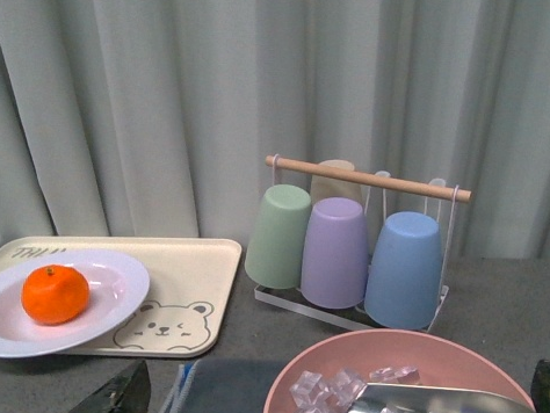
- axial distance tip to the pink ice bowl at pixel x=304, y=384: 203 millimetres
